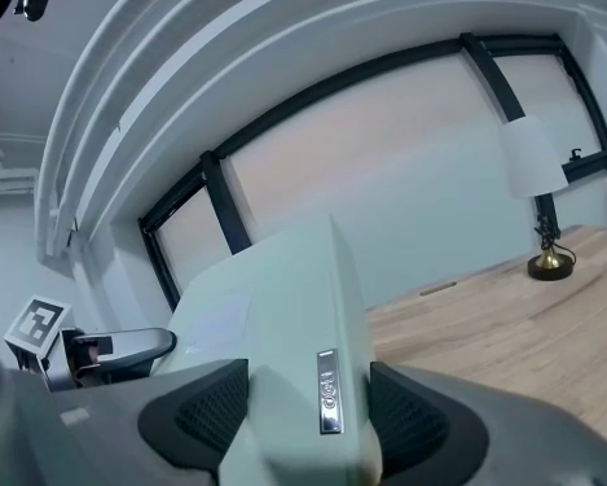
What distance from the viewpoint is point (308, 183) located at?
1.009 meters

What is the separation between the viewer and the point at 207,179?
1.108 metres

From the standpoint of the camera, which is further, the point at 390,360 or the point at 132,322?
the point at 132,322

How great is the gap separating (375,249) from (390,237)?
0.090 metres

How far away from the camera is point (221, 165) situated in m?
1.157

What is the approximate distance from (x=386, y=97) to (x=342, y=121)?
0.251 metres

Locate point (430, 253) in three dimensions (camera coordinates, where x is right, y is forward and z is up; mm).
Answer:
(612, 844, -37)

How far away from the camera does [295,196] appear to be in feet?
3.414

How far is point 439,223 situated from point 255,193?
978mm

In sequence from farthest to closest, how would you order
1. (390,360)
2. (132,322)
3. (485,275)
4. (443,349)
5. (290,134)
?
1. (132,322)
2. (290,134)
3. (485,275)
4. (390,360)
5. (443,349)

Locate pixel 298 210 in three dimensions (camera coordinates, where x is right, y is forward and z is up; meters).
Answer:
(-0.028, 1.043, 0.172)

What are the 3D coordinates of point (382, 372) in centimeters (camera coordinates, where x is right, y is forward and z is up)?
(3.3, 6.8, -5.4)

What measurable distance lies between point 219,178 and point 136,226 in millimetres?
953

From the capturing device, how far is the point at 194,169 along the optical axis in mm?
1156

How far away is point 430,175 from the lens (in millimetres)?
809

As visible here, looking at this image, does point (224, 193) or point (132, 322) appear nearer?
point (224, 193)

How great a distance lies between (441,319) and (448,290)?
0.148 m

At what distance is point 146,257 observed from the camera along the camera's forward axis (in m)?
1.377

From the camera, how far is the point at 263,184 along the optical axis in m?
1.094

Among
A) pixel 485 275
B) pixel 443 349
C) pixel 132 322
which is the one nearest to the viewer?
pixel 443 349

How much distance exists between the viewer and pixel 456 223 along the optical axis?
789mm

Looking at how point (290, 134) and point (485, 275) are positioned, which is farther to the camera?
point (290, 134)

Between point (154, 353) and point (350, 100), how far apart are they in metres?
1.173
